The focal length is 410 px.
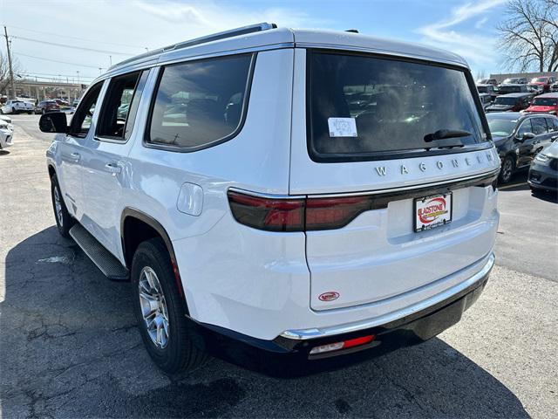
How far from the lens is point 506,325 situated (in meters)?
3.40

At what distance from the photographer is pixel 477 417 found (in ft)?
7.83

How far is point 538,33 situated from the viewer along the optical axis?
5112 cm

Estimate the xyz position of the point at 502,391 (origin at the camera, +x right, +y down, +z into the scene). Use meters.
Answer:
(1.41, 1.15, 2.61)

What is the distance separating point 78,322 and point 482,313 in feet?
11.2

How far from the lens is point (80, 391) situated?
256cm

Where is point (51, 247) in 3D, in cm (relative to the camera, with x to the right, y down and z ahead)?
(-283, 47, 513)

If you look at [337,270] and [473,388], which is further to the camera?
[473,388]

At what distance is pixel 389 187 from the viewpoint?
194 centimetres

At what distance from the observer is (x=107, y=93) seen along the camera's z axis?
3.68 metres

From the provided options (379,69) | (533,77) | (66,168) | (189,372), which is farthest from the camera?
(533,77)

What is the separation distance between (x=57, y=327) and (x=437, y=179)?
3.03m

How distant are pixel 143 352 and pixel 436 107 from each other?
2.56 meters

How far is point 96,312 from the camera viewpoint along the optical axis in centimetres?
355

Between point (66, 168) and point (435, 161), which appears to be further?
point (66, 168)

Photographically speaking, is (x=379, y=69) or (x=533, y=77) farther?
(x=533, y=77)

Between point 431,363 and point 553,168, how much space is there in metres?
7.41

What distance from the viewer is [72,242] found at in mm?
5312

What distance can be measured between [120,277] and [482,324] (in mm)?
2953

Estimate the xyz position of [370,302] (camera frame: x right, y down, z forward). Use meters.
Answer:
(0.44, 0.44, 1.98)

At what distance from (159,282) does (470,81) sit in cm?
241

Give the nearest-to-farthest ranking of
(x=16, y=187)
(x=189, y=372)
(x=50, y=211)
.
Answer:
(x=189, y=372) → (x=50, y=211) → (x=16, y=187)

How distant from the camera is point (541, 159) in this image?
8719 millimetres
